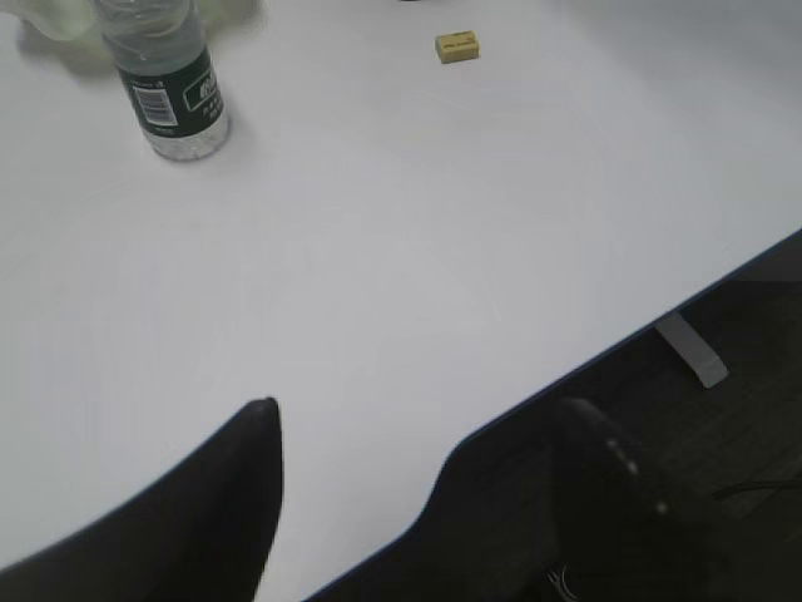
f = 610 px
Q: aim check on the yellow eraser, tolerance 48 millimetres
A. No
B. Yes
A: A. No
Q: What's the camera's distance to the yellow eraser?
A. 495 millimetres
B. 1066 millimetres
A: A. 495 millimetres
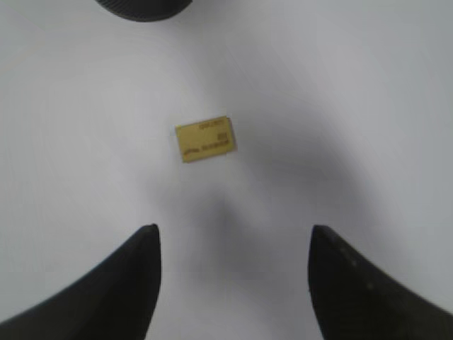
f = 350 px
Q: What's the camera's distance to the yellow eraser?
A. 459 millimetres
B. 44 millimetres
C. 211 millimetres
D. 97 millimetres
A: C. 211 millimetres
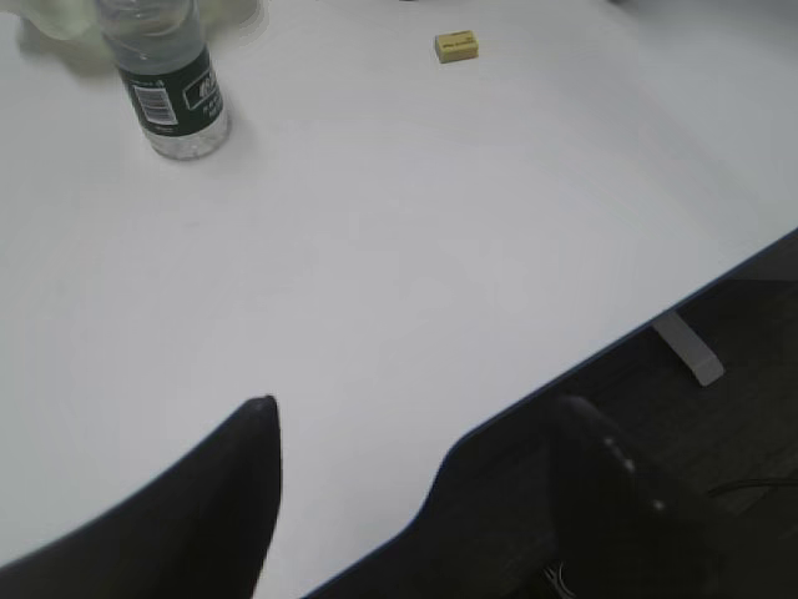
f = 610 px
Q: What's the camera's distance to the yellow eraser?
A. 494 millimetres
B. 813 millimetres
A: A. 494 millimetres
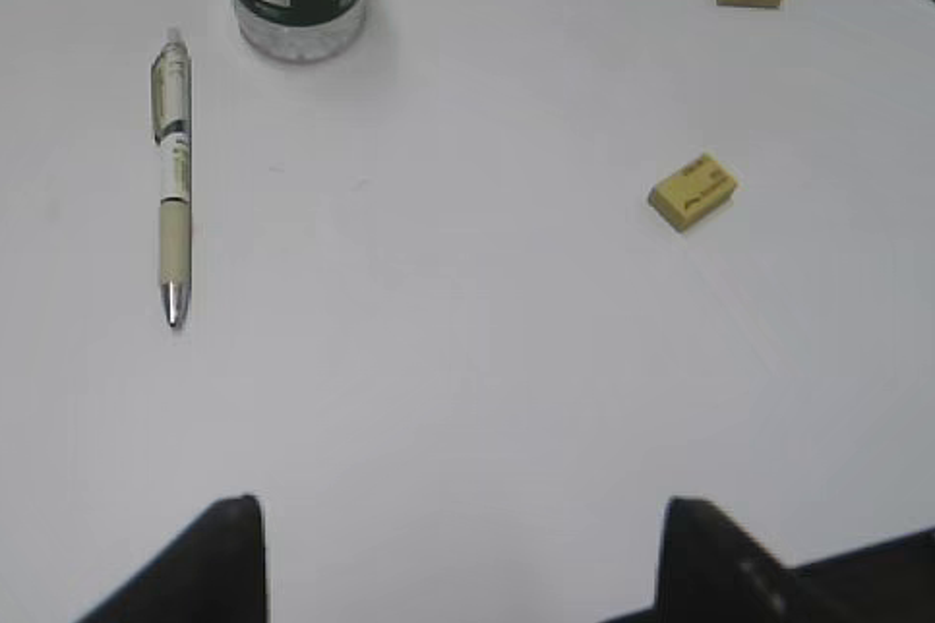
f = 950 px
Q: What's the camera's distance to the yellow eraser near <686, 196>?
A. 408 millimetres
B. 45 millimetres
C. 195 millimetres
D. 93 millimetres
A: A. 408 millimetres
